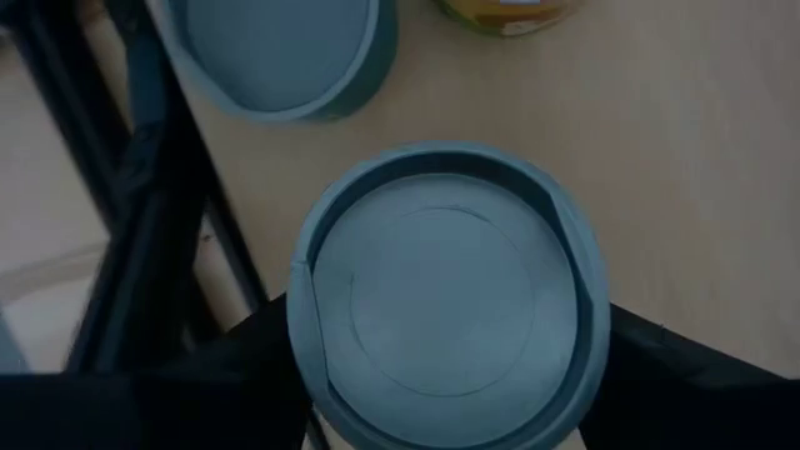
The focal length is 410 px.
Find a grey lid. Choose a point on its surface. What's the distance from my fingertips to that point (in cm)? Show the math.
Where the fingertips would meet: at (440, 299), depth: about 11.0 cm
Grey lid: at (448, 286), depth: about 7.4 cm
Forward = object depth - fingertip depth = 7.4 - 11.0 = -3.6 cm
Right of the fingertips: about -0.2 cm
Down from the fingertips: about -0.8 cm
Total distance = sqrt(forward^2 + right^2 + down^2) = sqrt((-3.6)^2 + (-0.2)^2 + (-0.8)^2) = 3.7 cm
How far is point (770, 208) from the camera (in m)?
0.142
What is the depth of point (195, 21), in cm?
12.5
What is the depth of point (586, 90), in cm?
14.4
